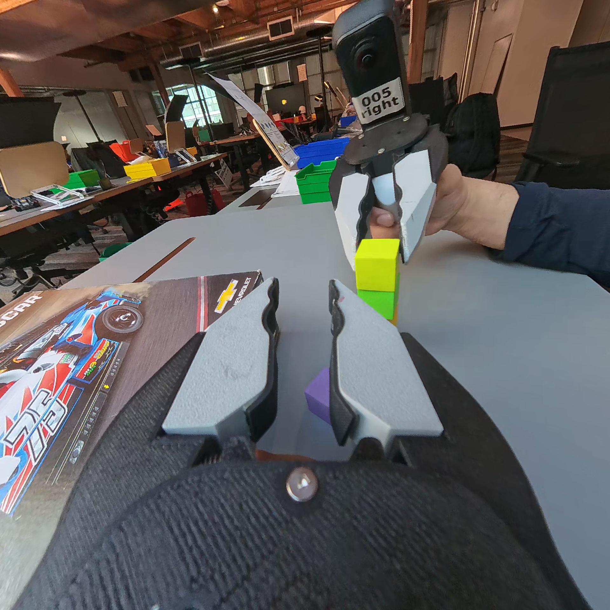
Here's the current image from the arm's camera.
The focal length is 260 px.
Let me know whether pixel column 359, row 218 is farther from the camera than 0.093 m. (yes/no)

Yes

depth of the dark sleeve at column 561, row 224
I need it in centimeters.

26.2

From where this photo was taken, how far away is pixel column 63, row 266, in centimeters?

275.7

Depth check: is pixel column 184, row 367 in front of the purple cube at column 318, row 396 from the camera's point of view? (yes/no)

Yes

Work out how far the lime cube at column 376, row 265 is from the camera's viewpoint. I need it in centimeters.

16.5

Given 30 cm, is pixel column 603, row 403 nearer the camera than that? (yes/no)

Yes

